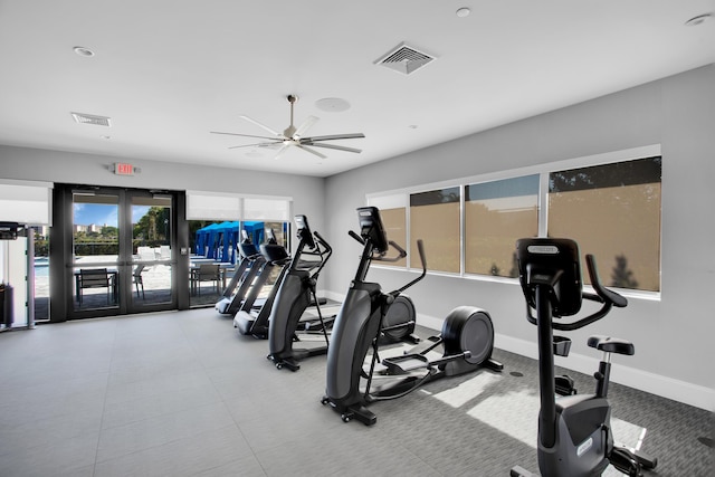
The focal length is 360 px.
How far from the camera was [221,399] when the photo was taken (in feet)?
10.7

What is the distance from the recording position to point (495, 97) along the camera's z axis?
3824 millimetres

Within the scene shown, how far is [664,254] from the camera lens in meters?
3.35

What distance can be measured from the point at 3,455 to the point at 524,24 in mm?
4574

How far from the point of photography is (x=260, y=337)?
516 centimetres

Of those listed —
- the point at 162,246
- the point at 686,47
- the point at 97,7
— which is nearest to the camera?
the point at 97,7

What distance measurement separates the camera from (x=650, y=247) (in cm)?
353

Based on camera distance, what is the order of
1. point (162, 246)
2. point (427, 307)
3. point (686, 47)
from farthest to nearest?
point (162, 246) → point (427, 307) → point (686, 47)

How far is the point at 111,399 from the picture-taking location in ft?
10.6

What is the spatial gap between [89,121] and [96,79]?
56.3 inches

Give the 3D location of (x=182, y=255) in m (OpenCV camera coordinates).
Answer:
(-3.43, 0.33, 7.05)

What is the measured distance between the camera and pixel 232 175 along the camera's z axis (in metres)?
7.50

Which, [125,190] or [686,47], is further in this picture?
[125,190]

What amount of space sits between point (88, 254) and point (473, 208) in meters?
6.61

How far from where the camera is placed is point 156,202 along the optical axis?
6.91 metres

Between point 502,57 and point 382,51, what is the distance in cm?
100

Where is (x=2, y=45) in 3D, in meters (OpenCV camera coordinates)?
(-2.71, -1.47, 2.74)

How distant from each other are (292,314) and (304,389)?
0.91 m

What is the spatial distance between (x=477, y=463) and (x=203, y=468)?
68.8 inches

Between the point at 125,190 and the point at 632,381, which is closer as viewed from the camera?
the point at 632,381

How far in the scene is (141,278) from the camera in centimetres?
682

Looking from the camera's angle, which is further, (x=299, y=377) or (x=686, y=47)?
(x=299, y=377)

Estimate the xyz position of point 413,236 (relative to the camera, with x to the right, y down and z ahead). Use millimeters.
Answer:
(1009, -40, 6430)
